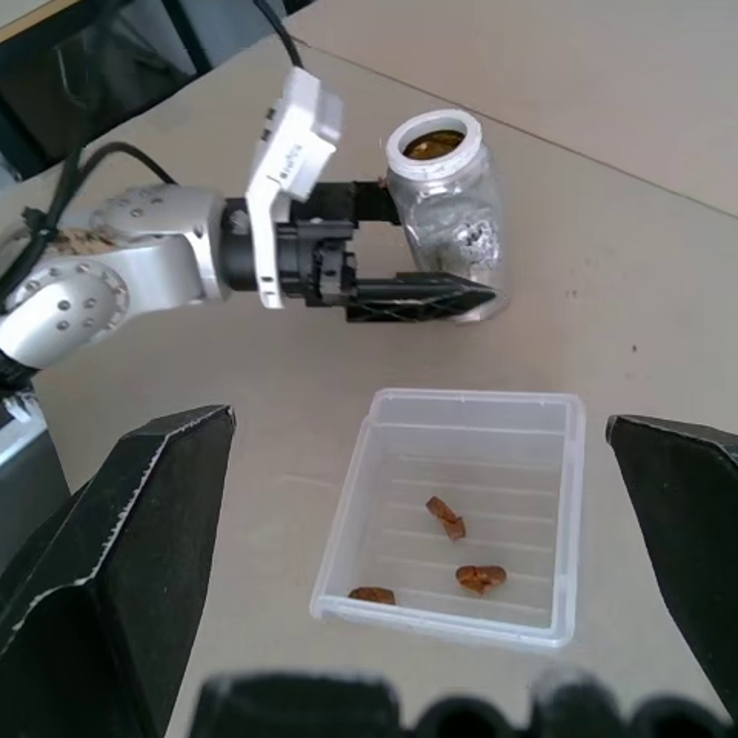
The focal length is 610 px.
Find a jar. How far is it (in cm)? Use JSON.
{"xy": [440, 169], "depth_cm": 30.4}
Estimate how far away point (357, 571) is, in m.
0.292
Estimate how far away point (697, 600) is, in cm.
7.9
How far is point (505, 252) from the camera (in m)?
0.389
